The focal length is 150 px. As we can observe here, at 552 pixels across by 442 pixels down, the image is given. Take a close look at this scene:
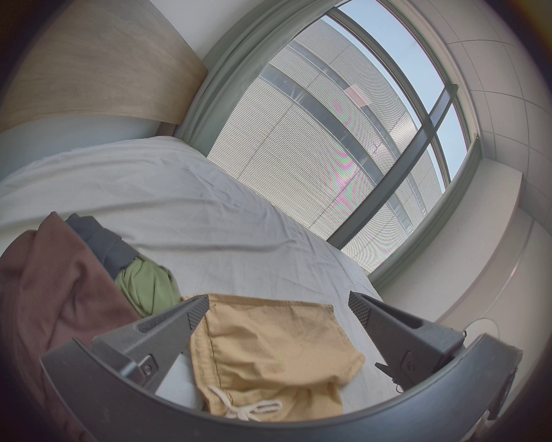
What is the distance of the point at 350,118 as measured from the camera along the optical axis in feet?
3.145

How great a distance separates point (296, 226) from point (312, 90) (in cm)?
99.6

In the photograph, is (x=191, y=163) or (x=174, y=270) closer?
(x=174, y=270)

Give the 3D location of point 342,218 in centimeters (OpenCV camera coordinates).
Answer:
(64.4, -1.9, 135.8)

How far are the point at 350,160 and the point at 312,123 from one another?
17.28 inches

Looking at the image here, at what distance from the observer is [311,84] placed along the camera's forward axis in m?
0.828

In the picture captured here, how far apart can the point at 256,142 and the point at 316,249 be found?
0.827m

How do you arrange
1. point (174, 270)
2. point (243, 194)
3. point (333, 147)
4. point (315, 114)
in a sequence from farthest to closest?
1. point (333, 147)
2. point (315, 114)
3. point (243, 194)
4. point (174, 270)

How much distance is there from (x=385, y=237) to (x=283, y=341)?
1649 mm

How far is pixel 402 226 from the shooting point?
1375mm

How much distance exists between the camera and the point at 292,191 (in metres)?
1.169

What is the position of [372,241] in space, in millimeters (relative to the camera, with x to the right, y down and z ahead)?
(1032, 223, 1404)

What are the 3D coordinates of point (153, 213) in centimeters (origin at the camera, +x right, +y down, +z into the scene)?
(-28.9, -1.8, 29.2)

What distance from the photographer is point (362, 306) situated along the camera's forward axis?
0.073 meters

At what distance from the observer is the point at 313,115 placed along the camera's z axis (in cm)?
92.9

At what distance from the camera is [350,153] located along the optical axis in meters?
1.083

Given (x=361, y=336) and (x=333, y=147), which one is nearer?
(x=361, y=336)

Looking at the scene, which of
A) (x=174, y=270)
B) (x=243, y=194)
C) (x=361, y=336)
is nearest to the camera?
(x=174, y=270)

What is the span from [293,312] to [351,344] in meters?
0.250

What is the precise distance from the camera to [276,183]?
1.120m

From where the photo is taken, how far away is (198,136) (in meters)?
0.799

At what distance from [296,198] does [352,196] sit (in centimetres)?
53.8

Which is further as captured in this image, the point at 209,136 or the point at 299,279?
the point at 209,136
